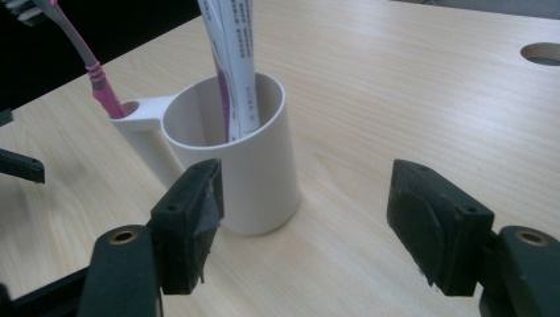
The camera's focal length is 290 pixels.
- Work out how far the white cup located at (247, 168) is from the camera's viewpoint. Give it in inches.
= 6.4
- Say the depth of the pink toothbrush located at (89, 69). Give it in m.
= 0.161
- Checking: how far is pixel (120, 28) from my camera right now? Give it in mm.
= 545
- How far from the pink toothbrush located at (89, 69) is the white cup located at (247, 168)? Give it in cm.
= 10.6
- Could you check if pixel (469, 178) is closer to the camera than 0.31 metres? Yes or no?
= Yes
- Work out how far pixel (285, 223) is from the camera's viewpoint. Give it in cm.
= 22.0
